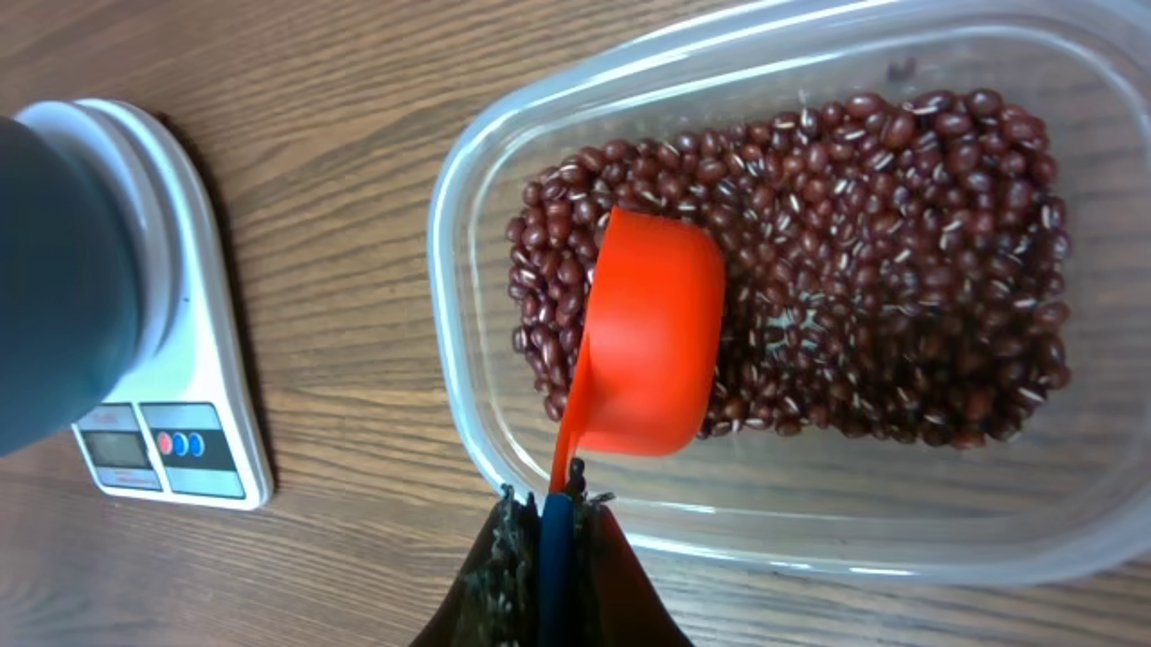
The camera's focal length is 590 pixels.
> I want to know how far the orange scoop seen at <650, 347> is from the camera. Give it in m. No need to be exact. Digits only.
0.13
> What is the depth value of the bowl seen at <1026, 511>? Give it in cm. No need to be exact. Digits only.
17
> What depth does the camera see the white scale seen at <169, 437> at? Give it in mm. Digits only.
314
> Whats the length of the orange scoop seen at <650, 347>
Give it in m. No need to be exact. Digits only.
0.06
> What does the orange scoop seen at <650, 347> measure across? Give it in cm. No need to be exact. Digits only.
3
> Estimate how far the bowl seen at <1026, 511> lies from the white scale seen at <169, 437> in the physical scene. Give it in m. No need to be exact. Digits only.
0.38
